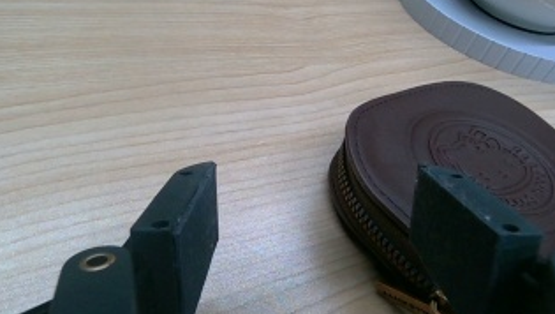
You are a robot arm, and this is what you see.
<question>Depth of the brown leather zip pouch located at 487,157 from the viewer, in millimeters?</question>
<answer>Estimated at 145 mm.</answer>
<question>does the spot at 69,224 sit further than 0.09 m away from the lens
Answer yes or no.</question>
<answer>yes</answer>
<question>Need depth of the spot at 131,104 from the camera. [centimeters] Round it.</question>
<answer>Its depth is about 17 cm.</answer>
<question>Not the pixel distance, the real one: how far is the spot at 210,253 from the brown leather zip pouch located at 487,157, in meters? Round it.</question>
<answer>The distance is about 0.11 m.</answer>
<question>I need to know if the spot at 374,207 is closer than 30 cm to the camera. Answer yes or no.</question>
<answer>yes</answer>
